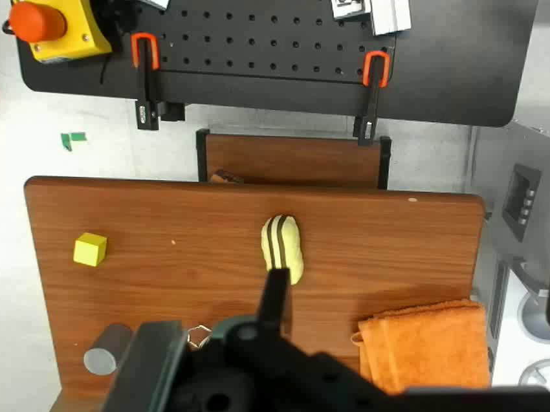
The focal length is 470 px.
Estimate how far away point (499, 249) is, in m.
1.028
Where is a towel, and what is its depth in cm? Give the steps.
Pixel: (428, 346)
Endpoints: (359, 353), (487, 342)
Apparent size = √((487 - 359)² + (353 - 342)²) = 128 px
Real size ≈ 18.2 cm
Depth = focal length · real size / apparent size = 470 · 18.2 / 128 = 66.8 cm
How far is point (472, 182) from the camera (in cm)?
128.8
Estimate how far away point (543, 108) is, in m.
1.220
